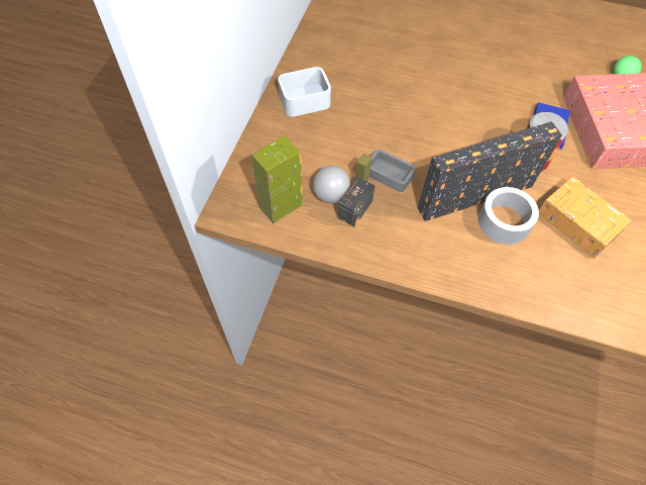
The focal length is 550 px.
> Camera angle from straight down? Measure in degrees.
30
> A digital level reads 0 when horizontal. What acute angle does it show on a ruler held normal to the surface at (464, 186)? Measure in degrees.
0
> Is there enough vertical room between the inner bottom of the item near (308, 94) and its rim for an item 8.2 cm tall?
no
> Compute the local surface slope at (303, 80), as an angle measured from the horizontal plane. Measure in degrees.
89
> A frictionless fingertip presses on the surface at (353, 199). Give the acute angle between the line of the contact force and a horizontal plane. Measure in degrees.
90
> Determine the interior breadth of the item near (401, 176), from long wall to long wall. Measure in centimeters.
4.4
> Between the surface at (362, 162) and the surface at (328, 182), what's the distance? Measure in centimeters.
7.8
